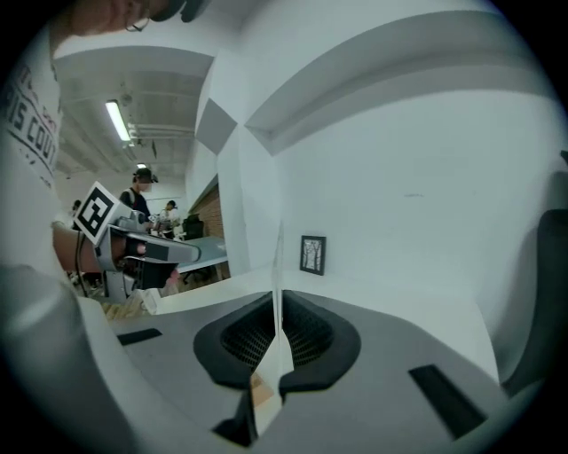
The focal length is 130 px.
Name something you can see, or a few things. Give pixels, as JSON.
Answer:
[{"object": "card", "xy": [272, 367]}]

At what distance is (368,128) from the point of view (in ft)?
1.05

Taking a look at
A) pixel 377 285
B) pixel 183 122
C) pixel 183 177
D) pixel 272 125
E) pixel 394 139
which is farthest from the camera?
pixel 183 177

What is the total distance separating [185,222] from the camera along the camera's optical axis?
219.8 centimetres

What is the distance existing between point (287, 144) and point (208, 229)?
7.138ft

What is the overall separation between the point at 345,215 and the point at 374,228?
105 millimetres

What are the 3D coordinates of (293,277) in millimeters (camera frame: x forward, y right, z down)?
(506, 43, 203)

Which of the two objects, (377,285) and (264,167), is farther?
(264,167)

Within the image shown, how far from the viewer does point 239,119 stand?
552 mm

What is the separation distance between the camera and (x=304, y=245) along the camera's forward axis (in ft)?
1.85

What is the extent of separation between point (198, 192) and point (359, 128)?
7.335 ft

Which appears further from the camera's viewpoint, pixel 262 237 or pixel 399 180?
pixel 262 237

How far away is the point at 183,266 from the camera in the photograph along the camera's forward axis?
31.31 inches

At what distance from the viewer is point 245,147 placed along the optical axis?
0.58 metres

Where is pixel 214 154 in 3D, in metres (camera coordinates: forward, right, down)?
(1.114, -0.646, -0.682)

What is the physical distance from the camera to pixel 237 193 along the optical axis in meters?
0.62

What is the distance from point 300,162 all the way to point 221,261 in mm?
870

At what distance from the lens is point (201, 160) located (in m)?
1.56
